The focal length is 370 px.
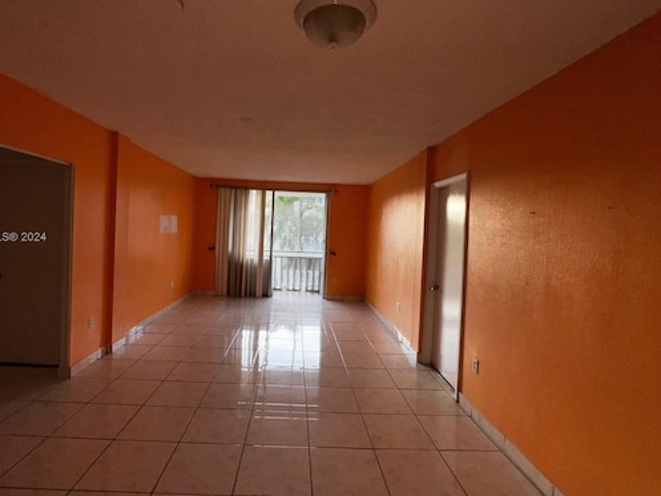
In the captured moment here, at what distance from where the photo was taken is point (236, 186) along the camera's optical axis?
7.38 metres

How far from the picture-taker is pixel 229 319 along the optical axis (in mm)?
5717

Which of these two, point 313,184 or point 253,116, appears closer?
point 253,116

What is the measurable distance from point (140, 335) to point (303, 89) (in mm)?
3867

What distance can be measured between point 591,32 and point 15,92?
3.42 meters

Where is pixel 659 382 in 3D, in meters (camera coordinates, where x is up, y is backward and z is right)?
(-0.52, -1.58, 1.27)

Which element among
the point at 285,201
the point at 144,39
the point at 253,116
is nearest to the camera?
the point at 144,39

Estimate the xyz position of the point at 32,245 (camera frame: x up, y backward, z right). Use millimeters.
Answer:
(27, -3407, -2903)

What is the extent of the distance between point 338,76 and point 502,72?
3.08ft

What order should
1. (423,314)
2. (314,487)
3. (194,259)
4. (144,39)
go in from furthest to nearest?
(194,259)
(423,314)
(314,487)
(144,39)

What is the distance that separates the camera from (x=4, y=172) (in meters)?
3.36

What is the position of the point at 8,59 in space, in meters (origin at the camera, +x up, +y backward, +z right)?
(1.12, -2.04, -1.91)

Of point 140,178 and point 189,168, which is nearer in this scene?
point 140,178

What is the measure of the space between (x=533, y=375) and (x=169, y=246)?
17.6ft

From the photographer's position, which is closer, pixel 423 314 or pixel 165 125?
pixel 165 125

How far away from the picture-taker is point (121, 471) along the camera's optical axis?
2.11 metres

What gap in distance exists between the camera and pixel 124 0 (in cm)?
147

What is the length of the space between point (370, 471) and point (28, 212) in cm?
371

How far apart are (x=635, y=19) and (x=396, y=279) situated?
13.3ft

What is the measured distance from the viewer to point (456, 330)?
3537 millimetres

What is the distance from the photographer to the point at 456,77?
228 cm

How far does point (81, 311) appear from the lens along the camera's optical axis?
11.2ft

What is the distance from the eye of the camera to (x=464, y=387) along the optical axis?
10.7ft
